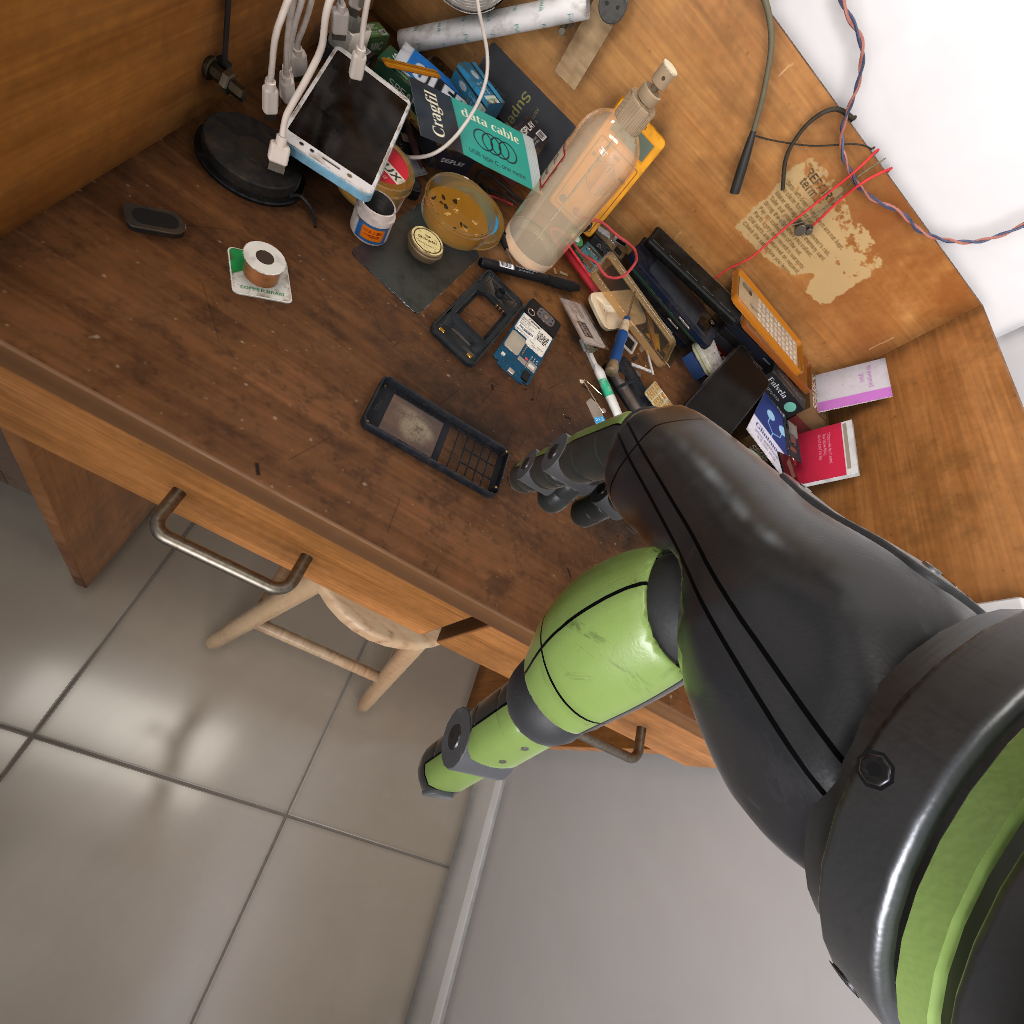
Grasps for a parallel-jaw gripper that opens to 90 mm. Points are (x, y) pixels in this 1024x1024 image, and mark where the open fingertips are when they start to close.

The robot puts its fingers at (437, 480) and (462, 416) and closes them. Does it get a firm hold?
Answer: Yes

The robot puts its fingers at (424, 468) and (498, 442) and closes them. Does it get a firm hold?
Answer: No

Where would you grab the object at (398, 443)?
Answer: [[424, 476], [451, 408]]

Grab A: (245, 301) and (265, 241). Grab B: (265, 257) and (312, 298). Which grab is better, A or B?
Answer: A

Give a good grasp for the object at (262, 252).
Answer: [[223, 257], [294, 286]]

